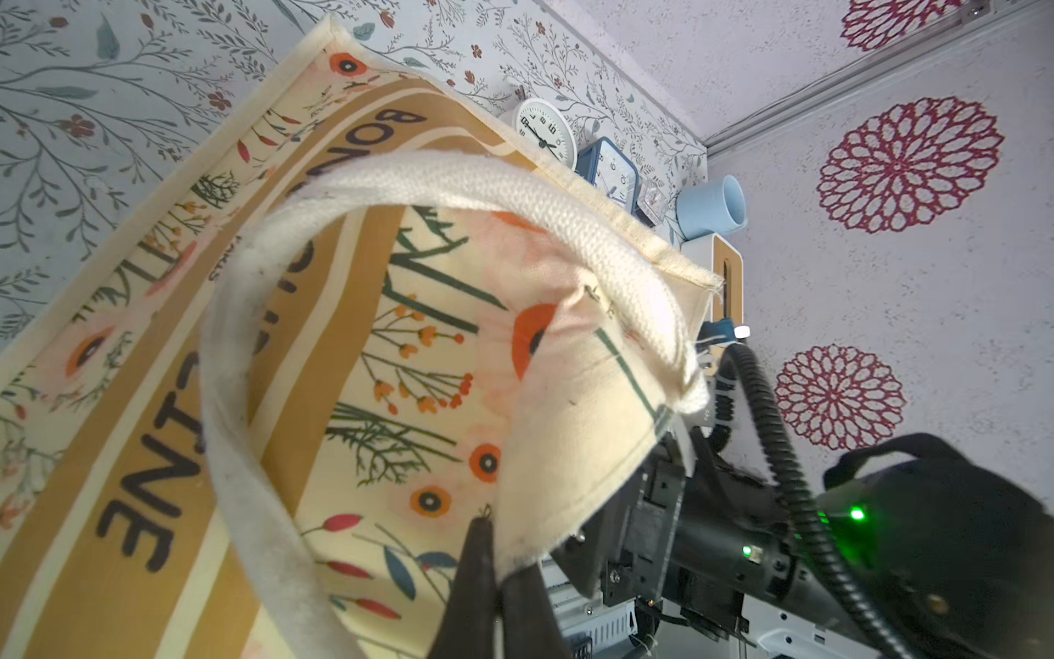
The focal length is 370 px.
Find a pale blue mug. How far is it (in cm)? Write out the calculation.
Location: (711, 204)
Edges: (702, 184), (719, 234)
Span in pixels = sqrt((719 - 702)^2 + (234 - 184)^2) = 53 px
Actual span: about 9.0 cm
Distance = focal length * actual span / span in pixels = 370 * 9.0 / 53 = 62.8 cm
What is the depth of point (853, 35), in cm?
61.1
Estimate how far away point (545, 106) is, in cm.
43.8
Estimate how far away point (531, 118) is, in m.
0.43
